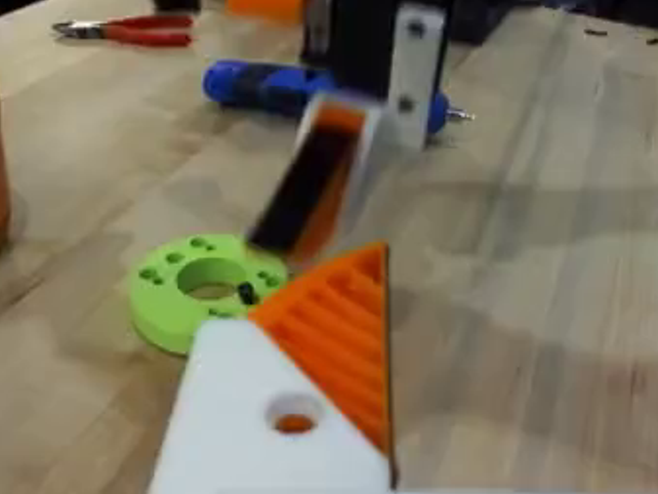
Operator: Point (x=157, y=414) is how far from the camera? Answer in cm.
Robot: 35.1 centimeters from the camera.
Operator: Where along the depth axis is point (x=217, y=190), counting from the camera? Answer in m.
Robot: Its depth is about 0.513 meters.
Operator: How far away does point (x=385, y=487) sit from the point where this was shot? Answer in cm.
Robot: The depth is 12.0 centimeters.
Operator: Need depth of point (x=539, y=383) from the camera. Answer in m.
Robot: The camera is 0.378 meters from point (x=539, y=383).
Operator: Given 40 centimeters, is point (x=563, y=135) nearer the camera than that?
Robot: No
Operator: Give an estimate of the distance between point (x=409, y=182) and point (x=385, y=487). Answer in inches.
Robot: Estimated: 17.0 inches.
